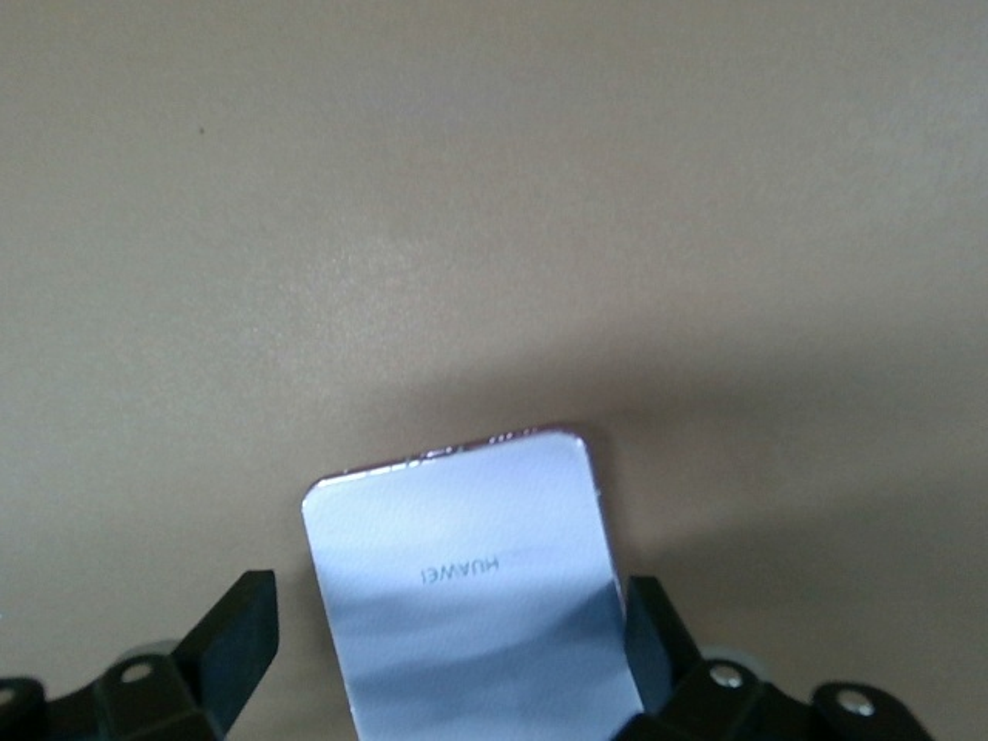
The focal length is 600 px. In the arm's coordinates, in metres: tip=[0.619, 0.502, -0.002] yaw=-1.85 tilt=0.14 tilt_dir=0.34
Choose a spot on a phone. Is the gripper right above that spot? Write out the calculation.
Phone: pixel (471, 595)
Where the gripper would land: (458, 590)
Error right in the picture: about 0.005 m
Error up in the picture: about 0.003 m
Picture right, in the arm's axes = (cos(yaw), sin(yaw)) = (cos(-1.85), sin(-1.85)) = (-0.276, -0.961)
Picture up, in the arm's axes = (-sin(yaw), cos(yaw)) = (0.961, -0.276)
Move = error right * picture right + error up * picture up = 0.005 * (-0.276, -0.961) + 0.003 * (0.961, -0.276) = (0.002, -0.006) m
New position = tip + move = (0.619, 0.502) + (0.002, -0.006) = (0.621, 0.496) m
Distance to move = sqrt(0.002^2 + (-0.006)^2) = 0.006 m
Lined up (within 0.02 m)? 0.006 < 0.02, so yes
